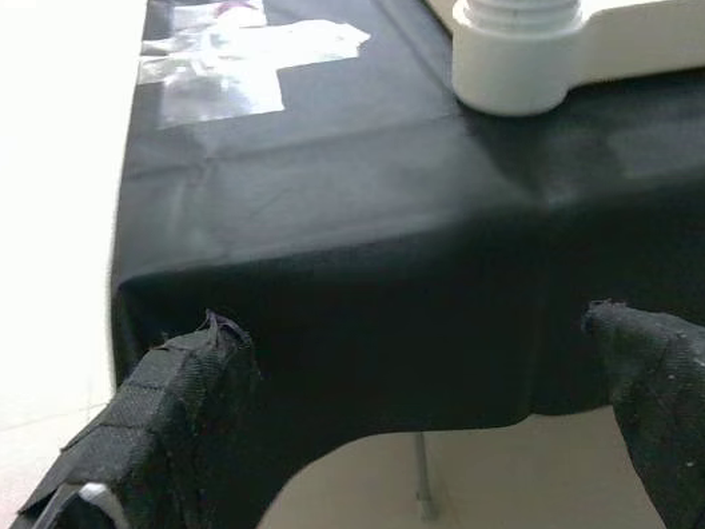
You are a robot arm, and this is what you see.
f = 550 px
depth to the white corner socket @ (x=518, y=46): 205 millimeters.
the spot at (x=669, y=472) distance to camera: 76 millimeters.
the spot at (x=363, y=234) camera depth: 189 millimeters.
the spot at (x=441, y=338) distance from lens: 205 millimeters.
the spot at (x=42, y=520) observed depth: 57 millimeters.
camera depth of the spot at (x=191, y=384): 79 millimeters.
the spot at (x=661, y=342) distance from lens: 80 millimeters.
